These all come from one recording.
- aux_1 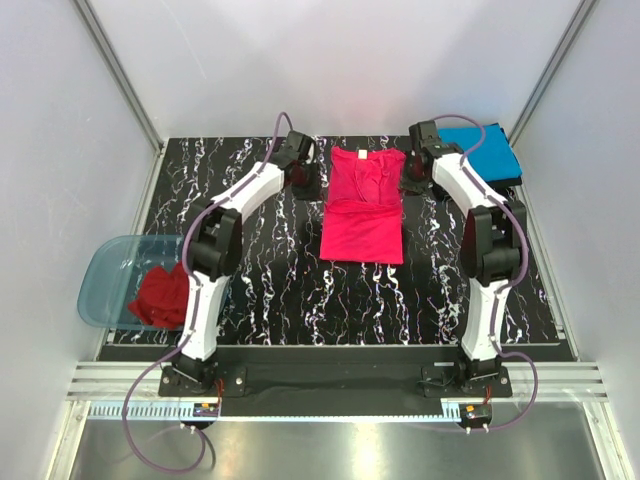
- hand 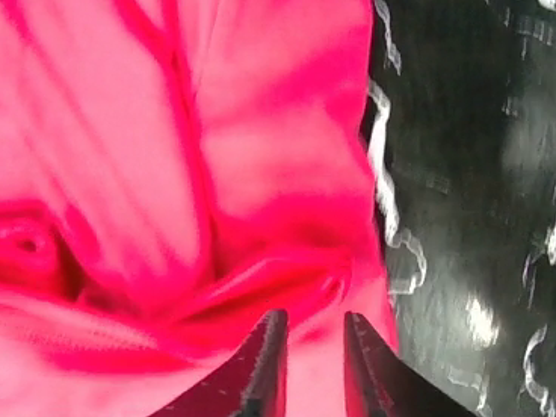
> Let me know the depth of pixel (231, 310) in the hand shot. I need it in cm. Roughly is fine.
22
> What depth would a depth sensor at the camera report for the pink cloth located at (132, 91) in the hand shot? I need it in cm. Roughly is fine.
21
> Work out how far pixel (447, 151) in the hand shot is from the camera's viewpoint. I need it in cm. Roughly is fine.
21
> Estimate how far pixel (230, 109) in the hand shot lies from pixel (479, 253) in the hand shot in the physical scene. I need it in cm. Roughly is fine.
10
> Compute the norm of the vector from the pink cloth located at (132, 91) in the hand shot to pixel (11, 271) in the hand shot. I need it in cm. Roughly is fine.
9
